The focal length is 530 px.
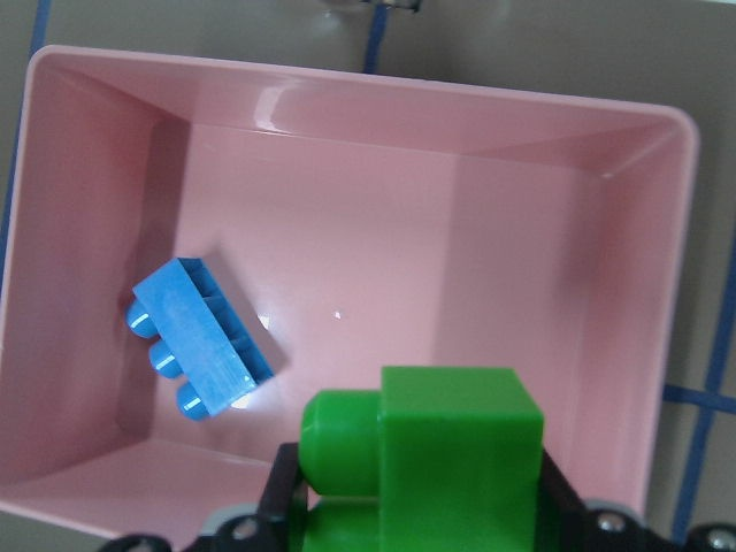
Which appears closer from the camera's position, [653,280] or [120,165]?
[653,280]

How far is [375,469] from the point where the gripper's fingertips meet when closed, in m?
0.035

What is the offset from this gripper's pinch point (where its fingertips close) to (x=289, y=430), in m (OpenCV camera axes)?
(-0.068, 0.046, 0.196)

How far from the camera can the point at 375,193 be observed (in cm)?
34.4

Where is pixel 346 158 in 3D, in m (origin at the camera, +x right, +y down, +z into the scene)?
(-0.018, -0.075, 0.346)

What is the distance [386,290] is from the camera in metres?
0.343

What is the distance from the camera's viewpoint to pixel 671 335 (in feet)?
1.067

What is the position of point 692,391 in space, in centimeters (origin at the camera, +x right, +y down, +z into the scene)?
(19.4, 7.3, 32.4)

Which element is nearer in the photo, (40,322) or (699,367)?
(40,322)

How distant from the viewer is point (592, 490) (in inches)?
11.13

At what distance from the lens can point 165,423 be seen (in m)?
0.368

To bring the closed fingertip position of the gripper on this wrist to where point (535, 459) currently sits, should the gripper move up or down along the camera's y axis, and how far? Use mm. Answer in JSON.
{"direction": "up", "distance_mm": 18}

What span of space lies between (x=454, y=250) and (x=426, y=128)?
83 mm

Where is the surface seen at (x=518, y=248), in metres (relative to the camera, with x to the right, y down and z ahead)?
(0.090, -0.015, 0.333)

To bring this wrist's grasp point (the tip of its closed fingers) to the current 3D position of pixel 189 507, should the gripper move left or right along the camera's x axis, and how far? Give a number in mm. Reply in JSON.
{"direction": "left", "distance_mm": 115}

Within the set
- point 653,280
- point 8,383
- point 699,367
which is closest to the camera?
point 653,280

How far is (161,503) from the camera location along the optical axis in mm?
297

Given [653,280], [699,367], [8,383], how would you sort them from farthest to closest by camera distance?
1. [699,367]
2. [8,383]
3. [653,280]

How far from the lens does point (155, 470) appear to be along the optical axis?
33.0cm

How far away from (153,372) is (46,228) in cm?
12.5

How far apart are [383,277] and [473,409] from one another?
227mm

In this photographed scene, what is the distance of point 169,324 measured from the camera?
33.1cm

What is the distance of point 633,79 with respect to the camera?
0.324 meters

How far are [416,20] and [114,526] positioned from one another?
0.341 meters

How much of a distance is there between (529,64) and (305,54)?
145 millimetres

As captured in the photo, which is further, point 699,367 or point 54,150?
point 699,367

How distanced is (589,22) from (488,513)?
31.6cm
